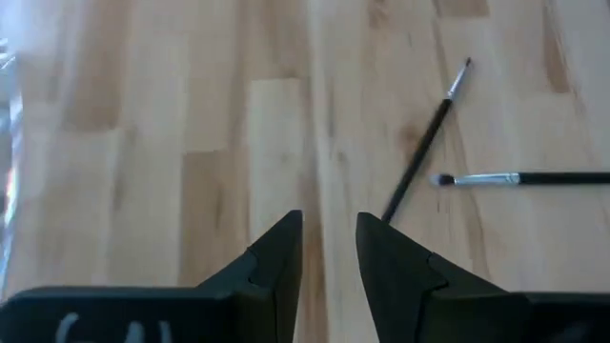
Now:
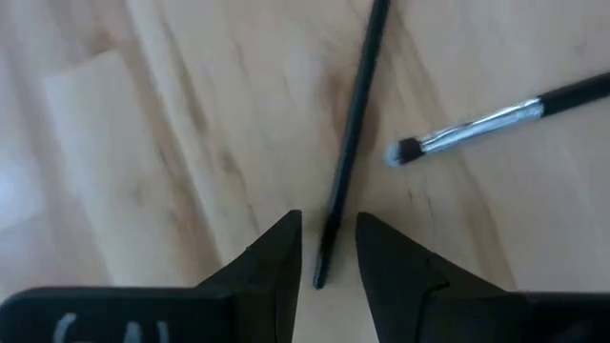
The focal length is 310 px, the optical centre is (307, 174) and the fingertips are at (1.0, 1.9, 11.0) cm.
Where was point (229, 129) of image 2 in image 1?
[347, 140]
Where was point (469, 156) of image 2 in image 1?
[476, 194]
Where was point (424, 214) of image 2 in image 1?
[444, 223]
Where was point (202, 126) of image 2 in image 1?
[333, 134]
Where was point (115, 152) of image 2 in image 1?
[278, 132]
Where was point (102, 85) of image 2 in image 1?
[283, 94]
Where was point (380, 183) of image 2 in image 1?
[423, 195]
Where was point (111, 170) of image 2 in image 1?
[273, 140]
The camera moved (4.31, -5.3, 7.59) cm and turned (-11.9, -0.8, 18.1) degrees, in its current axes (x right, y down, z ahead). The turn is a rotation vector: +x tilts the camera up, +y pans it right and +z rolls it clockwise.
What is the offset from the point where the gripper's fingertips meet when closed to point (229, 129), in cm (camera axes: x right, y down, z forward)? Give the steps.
Same point in image 1: (347, 140)
Lens distortion: small
Without the rotation = (347, 140) rotated by (11.9, 0.8, -18.1) degrees = (330, 61)
Shift in x = 330 - 229 = 101 px
Pixels from centre = 330 - 307 = 23 px
Depth = (focal length * move right - pixels from centre * move ahead) / shift = (310 * 4.31 - 23 * 7.59) / 101 = (1336.1 - 174.57) / 101 = 1161.53 / 101 = 11.5 cm
Right of the camera = (x - centre x) * depth / focal length = (229 - 307) * 11.5 / 310 = -2.9 cm
Down from the camera = (y - centre y) * depth / focal length = (129 - 174) * 11.5 / 310 = -1.7 cm
From the fingertips = (right, down, depth) - fingertips = (-2.9, -1.7, 11.5) - (1.0, 1.9, 11.0) = (-3.9, -3.6, 0.5) cm
Is that point where the fingertips would close? no
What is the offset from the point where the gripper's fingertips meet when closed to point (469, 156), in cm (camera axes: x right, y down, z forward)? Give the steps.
Same point in image 1: (476, 194)
Lens distortion: small
Without the rotation = (476, 194) rotated by (11.9, 0.8, -18.1) degrees = (474, 74)
Shift in y = 74 - 156 = -82 px
Pixels from centre = 74 - 174 = -100 px
Depth = (focal length * move down - pixels from centre * move ahead) / shift = (310 * (-5.3) - (-100) * 7.59) / (-82) = (-1643 - (-759)) / (-82) = -884 / (-82) = 10.8 cm
Right of the camera = (x - centre x) * depth / focal length = (469 - 307) * 10.8 / 310 = 5.6 cm
Down from the camera = (y - centre y) * depth / focal length = (156 - 174) * 10.8 / 310 = -0.6 cm
From the fingertips = (right, down, depth) - fingertips = (5.6, -0.6, 10.8) - (1.0, 1.9, 11.0) = (4.6, -2.5, -0.2) cm
Is that point where the fingertips would close? no
